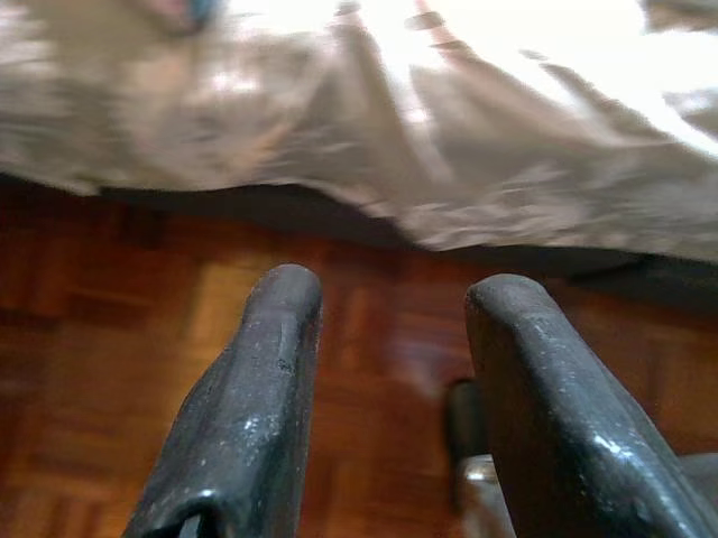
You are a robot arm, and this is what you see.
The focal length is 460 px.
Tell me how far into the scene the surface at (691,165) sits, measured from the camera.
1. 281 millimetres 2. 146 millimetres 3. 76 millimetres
1.
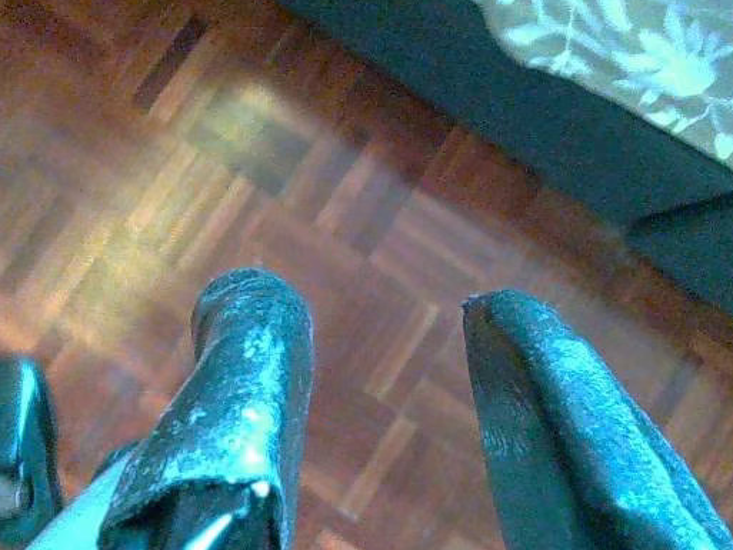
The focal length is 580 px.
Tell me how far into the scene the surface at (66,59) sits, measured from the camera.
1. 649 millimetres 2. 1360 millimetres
1.
